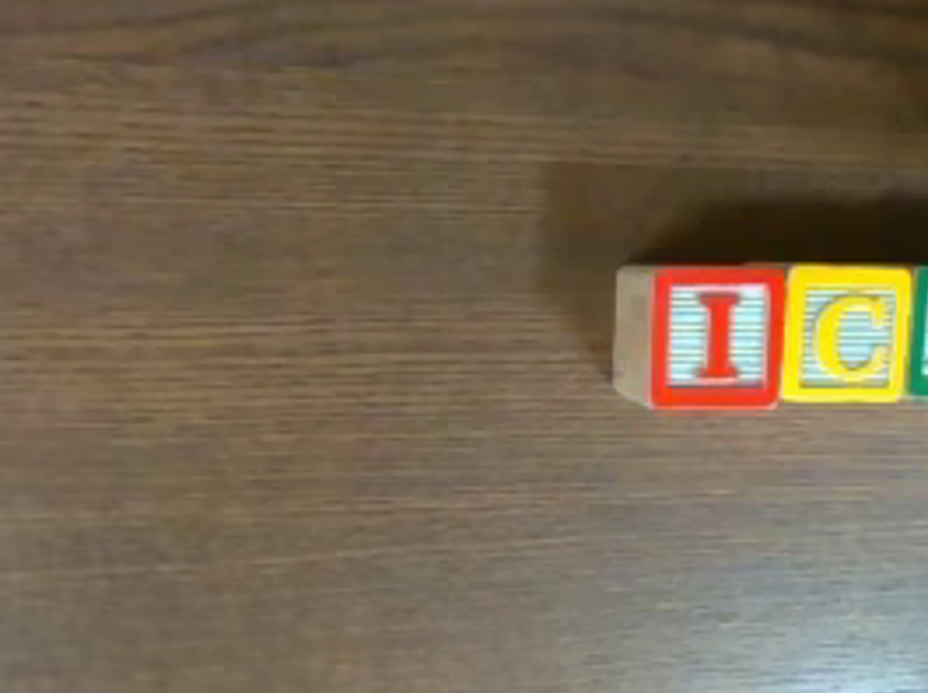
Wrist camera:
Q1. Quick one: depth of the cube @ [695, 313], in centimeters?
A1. 24.4

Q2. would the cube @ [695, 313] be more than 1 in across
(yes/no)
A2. yes

